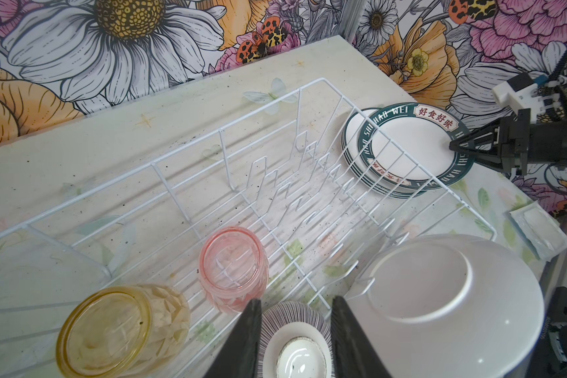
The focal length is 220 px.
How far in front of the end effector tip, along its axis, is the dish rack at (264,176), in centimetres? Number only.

29.9

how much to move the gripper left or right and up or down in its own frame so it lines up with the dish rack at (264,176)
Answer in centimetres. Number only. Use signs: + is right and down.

-5.4, 7.7

